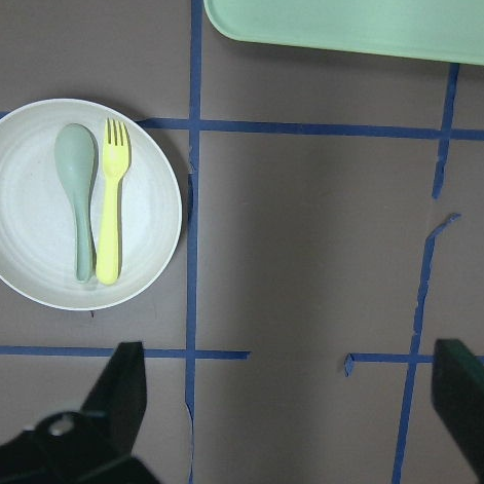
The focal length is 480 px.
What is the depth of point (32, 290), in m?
0.460
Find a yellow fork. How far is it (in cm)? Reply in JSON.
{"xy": [109, 218], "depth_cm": 45.5}
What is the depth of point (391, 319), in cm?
50.3
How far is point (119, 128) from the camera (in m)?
0.432
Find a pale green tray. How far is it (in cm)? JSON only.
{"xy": [388, 22], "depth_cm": 42.5}
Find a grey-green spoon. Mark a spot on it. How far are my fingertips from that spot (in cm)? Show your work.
Where the fingertips would meet: at (287, 352), depth ≈ 15.9 cm
Grey-green spoon: at (78, 196), depth ≈ 44.6 cm
Forward = object depth − fingertip depth = 44.6 − 15.9 = 28.7 cm
Right of the fingertips ≈ -17.3 cm
Down from the fingertips ≈ -7.5 cm
Distance = √(forward² + right² + down²) = √(28.7² + (-17.3)² + (-7.5)²) = 34.3 cm
